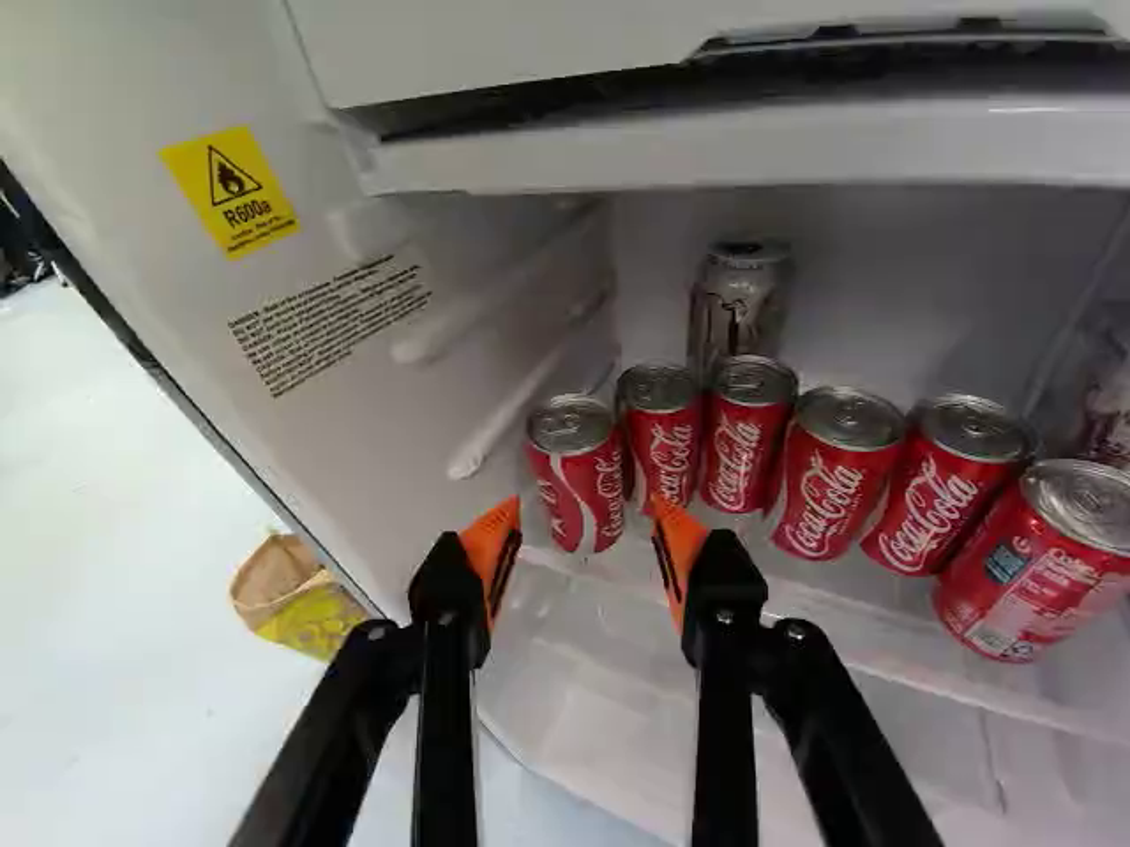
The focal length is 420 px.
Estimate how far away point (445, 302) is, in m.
0.227
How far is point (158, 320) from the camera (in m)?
0.126
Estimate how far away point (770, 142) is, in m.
0.111
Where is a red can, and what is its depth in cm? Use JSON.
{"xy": [576, 473], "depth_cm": 24.2}
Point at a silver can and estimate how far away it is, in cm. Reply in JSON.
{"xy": [738, 304], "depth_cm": 28.6}
